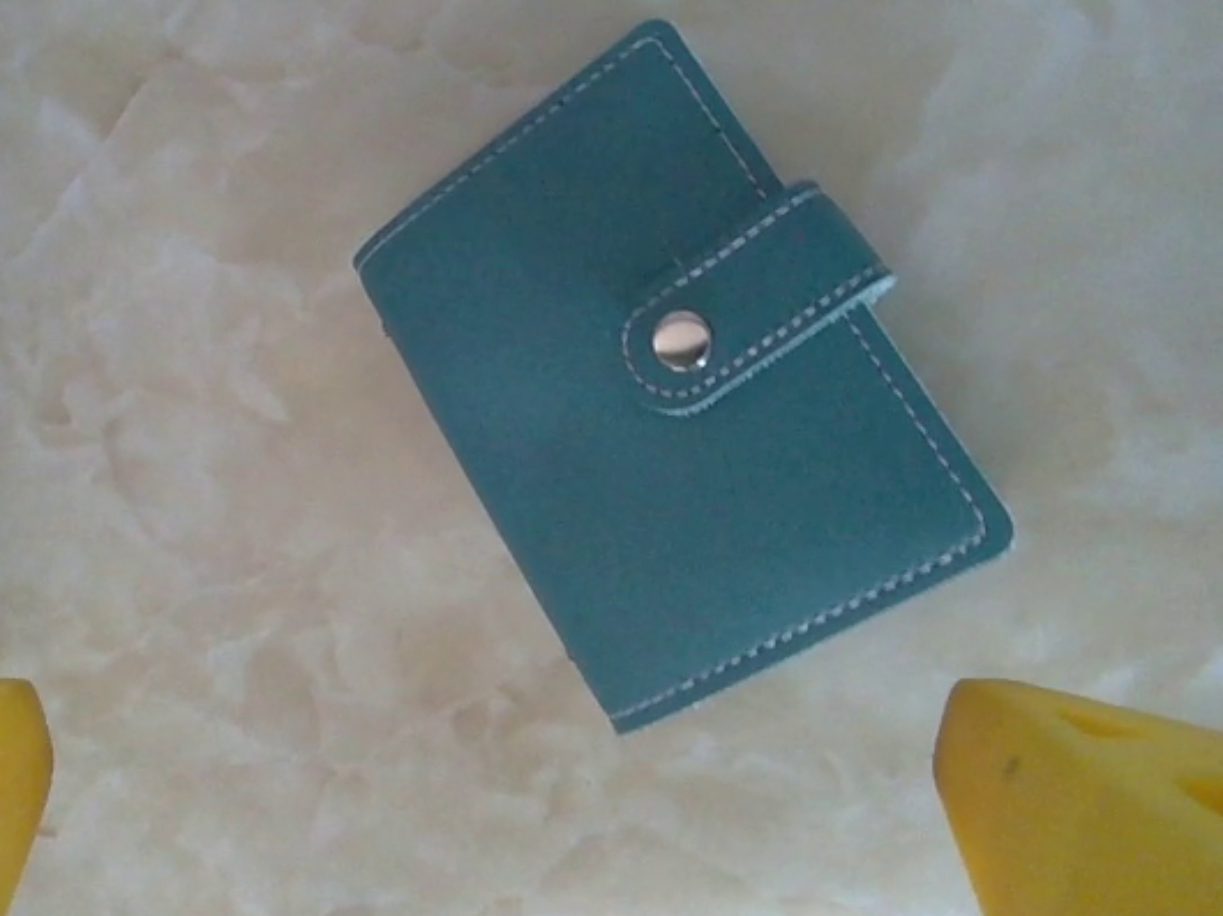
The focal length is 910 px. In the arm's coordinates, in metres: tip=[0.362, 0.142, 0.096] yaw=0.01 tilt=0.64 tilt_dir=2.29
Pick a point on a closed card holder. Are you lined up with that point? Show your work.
Closed card holder: at (603, 504)
Going straight down, the gripper lands at: (665, 600)
Error right in the image: about -0.011 m
Error up in the image: about 0.015 m
Image right, in the arm's axes = (cos(yaw), sin(yaw)) = (cos(0.01), sin(0.01)) = (1.000, 0.010)
Image up, in the arm's axes = (-sin(yaw), cos(yaw)) = (-0.010, 1.000)
Move = error right * image right + error up * image up = -0.011 * (1.000, 0.010) + 0.015 * (-0.010, 1.000) = (-0.011, 0.015) m
New position = tip + move = (0.362, 0.142) + (-0.011, 0.015) = (0.351, 0.157) m
Distance to move = sqrt((-0.011)^2 + 0.015^2) = 0.019 m
Lined up (within 0.02 m)? 0.019 < 0.02, so yes
